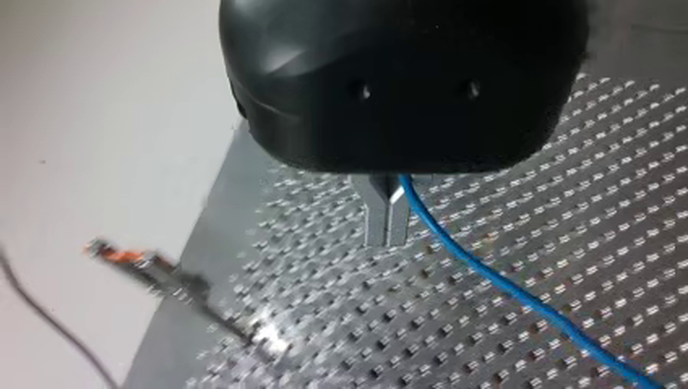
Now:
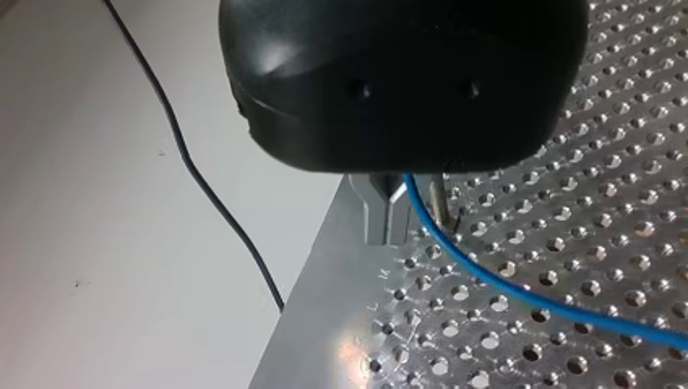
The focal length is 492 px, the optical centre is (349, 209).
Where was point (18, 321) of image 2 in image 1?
out of view
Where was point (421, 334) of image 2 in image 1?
out of view
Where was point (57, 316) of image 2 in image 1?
out of view
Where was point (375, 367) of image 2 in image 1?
out of view
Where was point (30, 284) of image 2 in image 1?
out of view
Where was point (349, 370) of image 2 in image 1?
out of view
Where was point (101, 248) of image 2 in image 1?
out of view
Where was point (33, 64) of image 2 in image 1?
out of view
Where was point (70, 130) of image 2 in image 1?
out of view
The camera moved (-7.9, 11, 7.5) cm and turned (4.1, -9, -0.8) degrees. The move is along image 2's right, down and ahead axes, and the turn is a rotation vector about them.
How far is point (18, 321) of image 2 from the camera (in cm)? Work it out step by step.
Match in image 1: out of view, so can't triangulate
Depth ≈ 118.6 cm
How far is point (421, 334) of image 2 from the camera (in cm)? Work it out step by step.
Match in image 1: out of view, so can't triangulate
Depth ≈ 25.6 cm
